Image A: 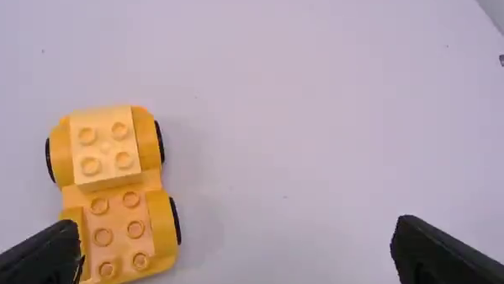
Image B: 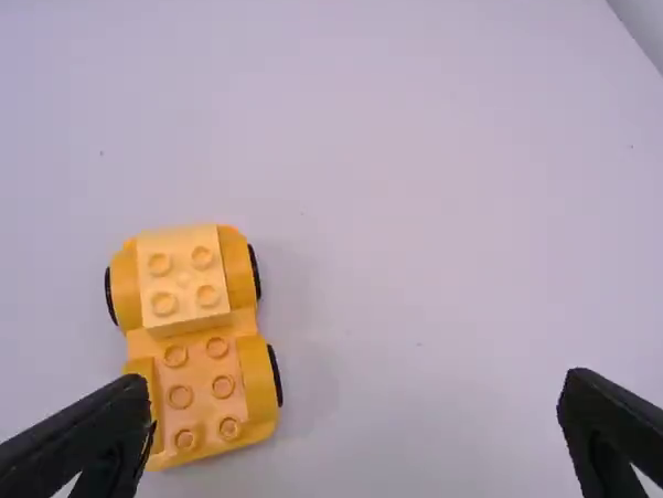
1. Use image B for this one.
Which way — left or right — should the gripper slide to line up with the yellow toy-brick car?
left
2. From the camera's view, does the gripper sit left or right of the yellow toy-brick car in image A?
right
